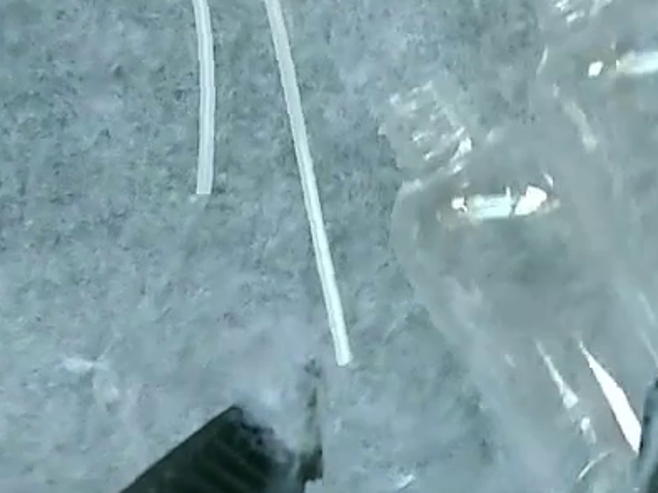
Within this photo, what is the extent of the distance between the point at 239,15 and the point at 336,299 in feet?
0.229

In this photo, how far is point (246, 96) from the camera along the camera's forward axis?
17.6cm

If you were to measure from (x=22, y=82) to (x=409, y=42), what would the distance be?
8.8 centimetres

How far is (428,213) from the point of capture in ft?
0.600

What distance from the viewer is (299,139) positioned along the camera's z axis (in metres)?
0.179

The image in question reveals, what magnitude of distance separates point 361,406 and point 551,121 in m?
0.085

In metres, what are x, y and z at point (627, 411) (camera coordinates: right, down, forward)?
(0.078, 0.043, 0.195)

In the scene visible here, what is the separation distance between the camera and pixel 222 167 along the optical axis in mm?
178

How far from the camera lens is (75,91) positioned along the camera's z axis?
6.85 inches

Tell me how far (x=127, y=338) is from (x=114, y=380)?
0.036 feet

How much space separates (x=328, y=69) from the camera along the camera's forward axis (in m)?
0.176

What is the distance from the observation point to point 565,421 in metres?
0.194

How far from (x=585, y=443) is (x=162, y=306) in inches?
4.51

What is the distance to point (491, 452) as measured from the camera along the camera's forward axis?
194 millimetres

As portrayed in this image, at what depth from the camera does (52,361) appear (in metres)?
0.183

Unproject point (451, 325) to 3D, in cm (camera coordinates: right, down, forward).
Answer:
(3.1, 2.0, 18.8)

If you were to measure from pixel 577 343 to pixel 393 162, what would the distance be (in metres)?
0.066

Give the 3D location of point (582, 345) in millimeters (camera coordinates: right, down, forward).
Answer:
(65, 25, 191)
